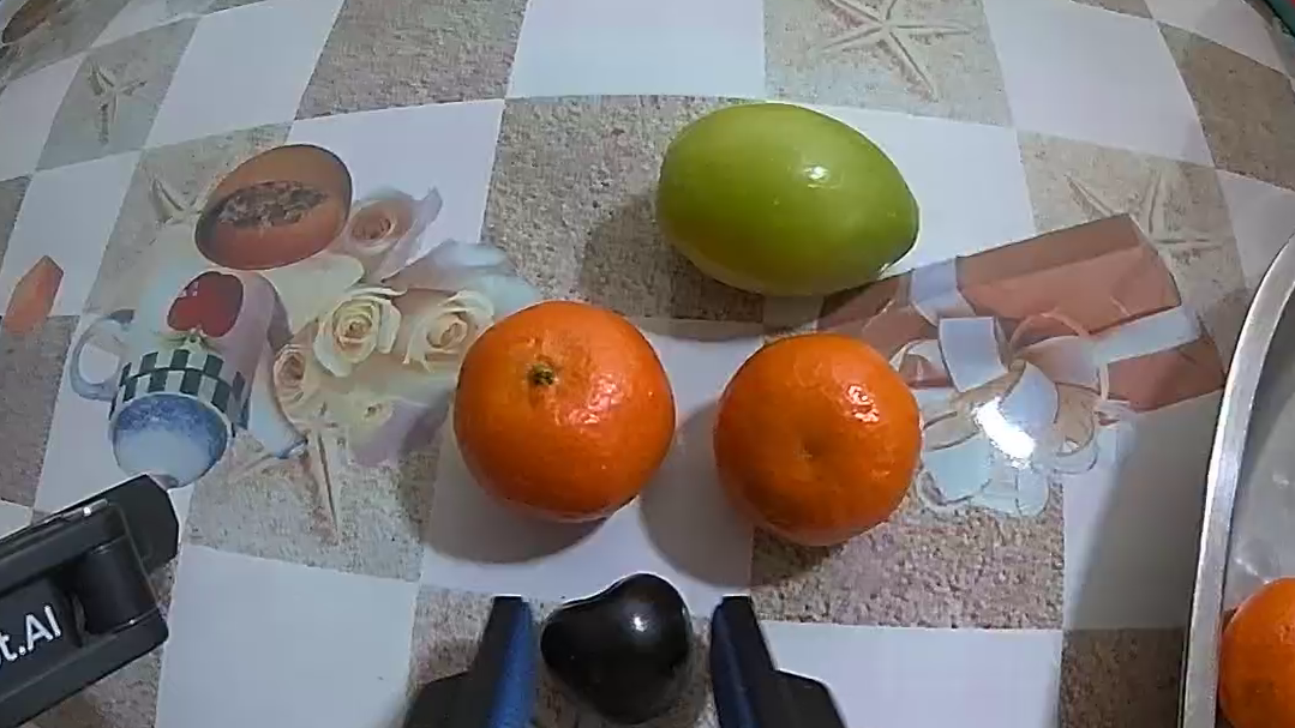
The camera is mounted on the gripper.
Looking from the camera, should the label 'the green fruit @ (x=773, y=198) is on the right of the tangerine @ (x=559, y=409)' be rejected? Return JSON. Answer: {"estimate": "no"}
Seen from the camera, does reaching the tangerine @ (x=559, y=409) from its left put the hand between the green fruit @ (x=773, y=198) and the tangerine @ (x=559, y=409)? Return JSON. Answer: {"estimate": "no"}
